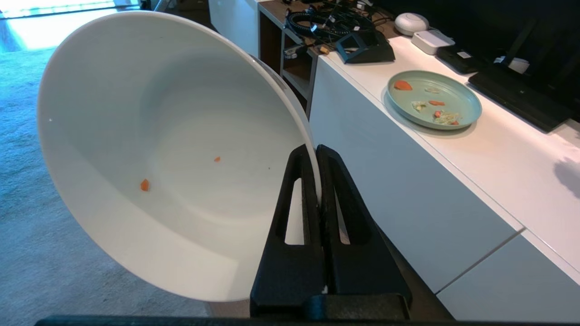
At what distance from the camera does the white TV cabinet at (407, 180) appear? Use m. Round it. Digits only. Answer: 0.63
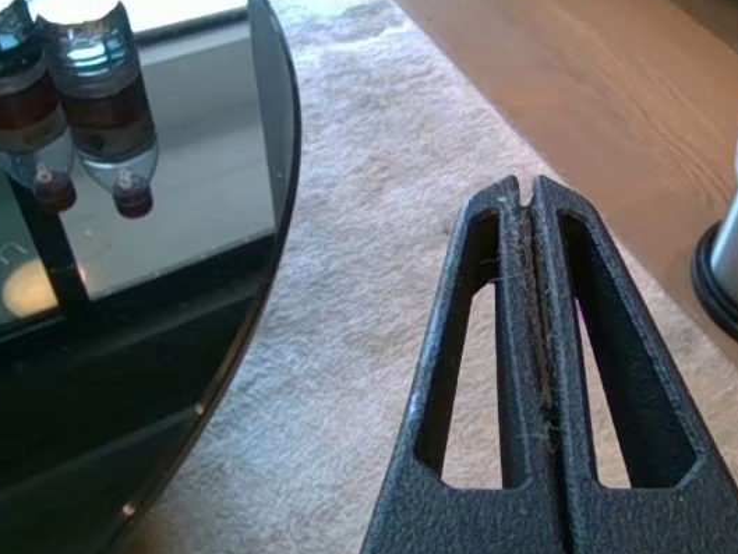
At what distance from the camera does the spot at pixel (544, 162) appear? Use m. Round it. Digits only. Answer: 1.21
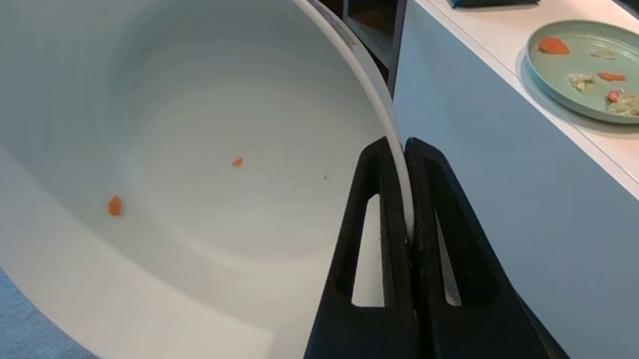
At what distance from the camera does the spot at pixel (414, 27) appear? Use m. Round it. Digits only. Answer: 0.75
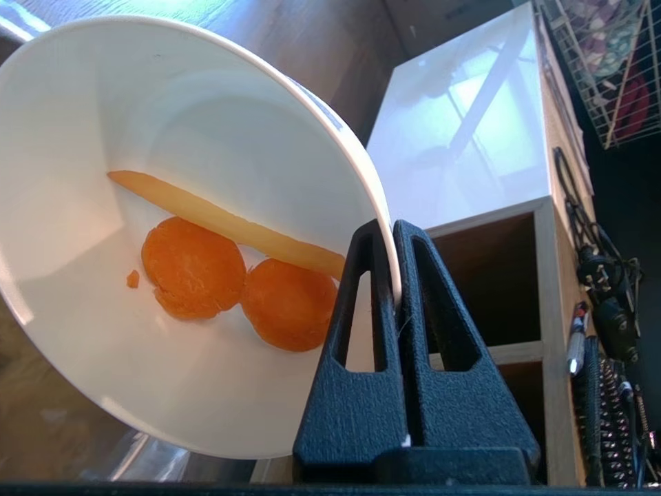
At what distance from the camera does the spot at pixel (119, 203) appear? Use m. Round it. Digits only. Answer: 0.16
